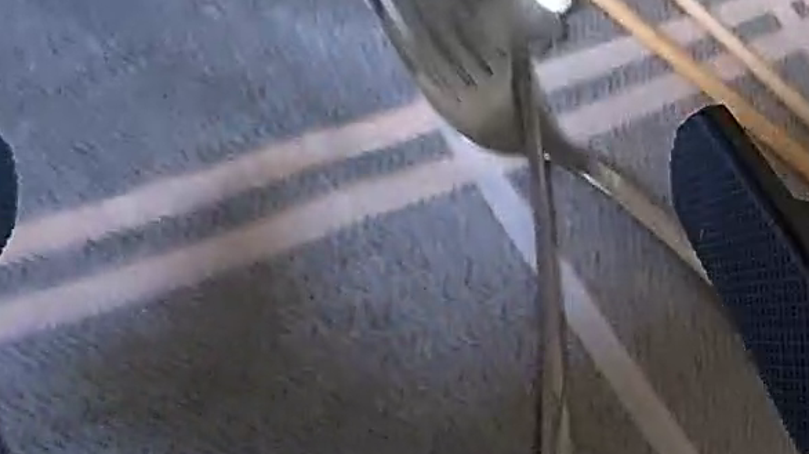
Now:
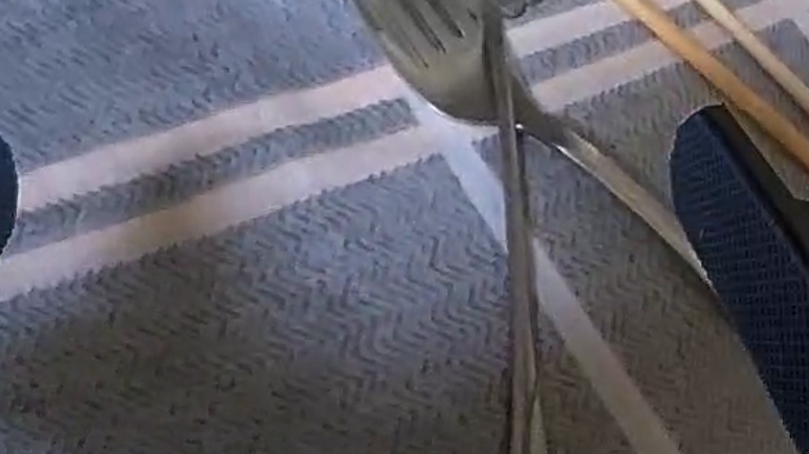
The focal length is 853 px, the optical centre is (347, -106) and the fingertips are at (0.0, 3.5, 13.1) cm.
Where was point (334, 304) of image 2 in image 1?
[378, 320]
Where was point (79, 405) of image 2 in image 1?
[143, 415]
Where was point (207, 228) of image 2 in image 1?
[260, 253]
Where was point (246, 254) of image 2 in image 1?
[296, 276]
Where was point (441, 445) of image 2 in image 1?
[476, 448]
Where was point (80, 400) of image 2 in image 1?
[144, 411]
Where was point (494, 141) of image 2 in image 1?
[524, 171]
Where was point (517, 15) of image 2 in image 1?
[543, 52]
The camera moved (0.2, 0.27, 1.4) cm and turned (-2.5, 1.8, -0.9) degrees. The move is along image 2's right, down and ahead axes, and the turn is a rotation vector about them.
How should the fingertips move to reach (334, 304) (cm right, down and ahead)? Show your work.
In image 1: (378, 320)
Lens distortion: too large to triangulate
Depth ≈ 13.6 cm
Right of the camera ≈ -0.2 cm
Down from the camera ≈ 7.1 cm
From the fingertips = (right, down, depth) - fingertips = (-0.2, 7.1, 13.6) - (0.0, 3.5, 13.1) = (-0.2, 3.6, 0.5) cm
If I closed now, would that point be between the fingertips? no
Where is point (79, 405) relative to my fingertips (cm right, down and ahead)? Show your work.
In image 1: (143, 415)
Lens distortion: significant, but it mostly cancels in the depth
Corrected for the turn = (143, 415) rotated by (2.5, -1.8, 0.9) degrees = (112, 366)
Disparity in y = 366 - 405 = -39 px
Pixels from centre = 366 - (-106) = 472 px
Depth = (focal length * move down - pixels from centre * move ahead) / disparity = (853 * 0.27 - 472 * 1.4) / (-39) = (230.31 - 660.8) / (-39) = -430.49 / (-39) = 11.0 cm
Right of the camera ≈ -4.2 cm
Down from the camera ≈ 7.9 cm
From the fingertips = (right, down, depth) - fingertips = (-4.2, 7.9, 11.0) - (0.0, 3.5, 13.1) = (-4.2, 4.4, -2.1) cm
If I closed now, would that point be between the fingertips? no
